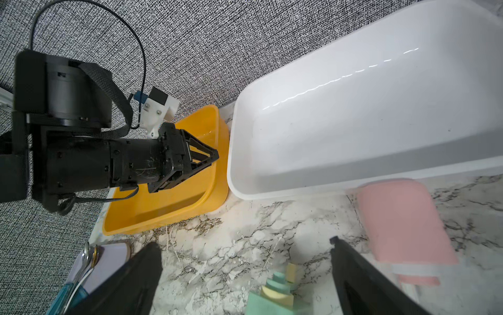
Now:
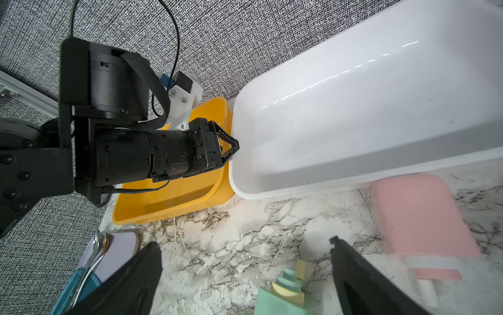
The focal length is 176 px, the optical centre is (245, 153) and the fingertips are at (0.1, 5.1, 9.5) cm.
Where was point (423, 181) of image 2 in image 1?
[406, 187]
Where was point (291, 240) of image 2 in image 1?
[282, 243]
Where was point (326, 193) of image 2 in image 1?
[314, 197]
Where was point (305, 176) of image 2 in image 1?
[302, 179]
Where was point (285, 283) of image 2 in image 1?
[274, 286]
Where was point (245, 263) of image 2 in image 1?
[238, 269]
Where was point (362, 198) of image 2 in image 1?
[349, 200]
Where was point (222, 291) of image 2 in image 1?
[215, 299]
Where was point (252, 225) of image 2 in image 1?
[244, 231]
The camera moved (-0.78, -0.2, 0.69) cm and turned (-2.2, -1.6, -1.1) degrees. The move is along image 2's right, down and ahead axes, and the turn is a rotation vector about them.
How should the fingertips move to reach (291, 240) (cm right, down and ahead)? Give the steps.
Same point in image 1: (282, 243)
Lens distortion: small
Without the rotation = (282, 243) rotated by (2.2, 1.6, 1.1) degrees = (285, 236)
Shift in x = 285 - 291 = -6 px, too small to triangulate
Depth: about 26.7 cm
Right of the camera: about 7.1 cm
Down from the camera: about 12.3 cm
Offset = (right, down, depth) - fingertips = (7.1, 12.3, 26.7) - (0.1, 5.1, 9.5) = (7.0, 7.2, 17.2) cm
Between the fingers? no
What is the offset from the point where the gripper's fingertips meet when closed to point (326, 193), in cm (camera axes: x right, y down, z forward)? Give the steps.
Same point in image 1: (314, 197)
Lens distortion: small
Without the rotation = (314, 197) rotated by (2.2, 1.6, 1.1) degrees = (318, 192)
Shift in x = 318 - 326 = -8 px, too small to triangulate
Depth: about 27.0 cm
Right of the camera: about 12.5 cm
Down from the camera: about 5.8 cm
Offset = (right, down, depth) - fingertips = (12.5, 5.8, 27.0) - (0.1, 5.1, 9.5) = (12.4, 0.7, 17.5) cm
Between the fingers? no
